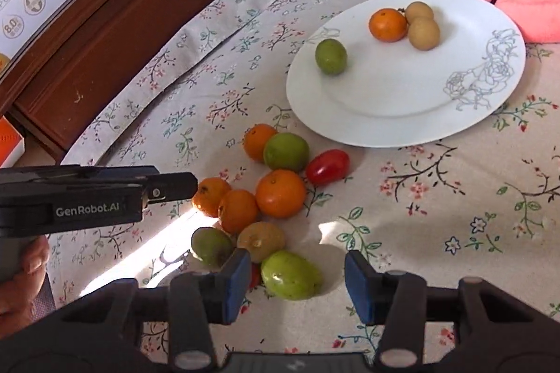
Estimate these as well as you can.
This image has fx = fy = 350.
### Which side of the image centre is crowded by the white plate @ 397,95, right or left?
right

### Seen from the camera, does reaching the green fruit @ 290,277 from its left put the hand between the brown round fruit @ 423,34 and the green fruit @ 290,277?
no

